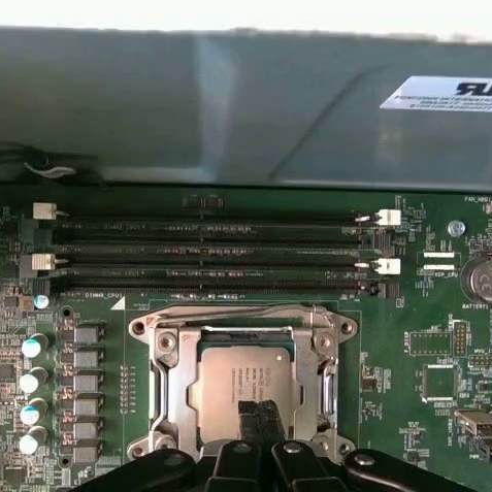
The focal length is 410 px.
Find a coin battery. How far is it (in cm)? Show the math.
Pixel: (488, 279)
Endpoints: (486, 254), (486, 302)
Size in pixels = 302 - 254 = 48 px
Physical size ≈ 2.2 cm
Depth = focal length * physical size / size in pixels = 410 * 2.2 / 48 = 18.8 cm
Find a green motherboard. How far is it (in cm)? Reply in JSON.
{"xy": [436, 338], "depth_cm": 19.0}
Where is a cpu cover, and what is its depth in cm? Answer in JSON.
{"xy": [175, 393], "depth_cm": 17.6}
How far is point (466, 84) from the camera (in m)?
0.075
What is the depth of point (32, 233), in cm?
17.8
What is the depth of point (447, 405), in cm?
19.0
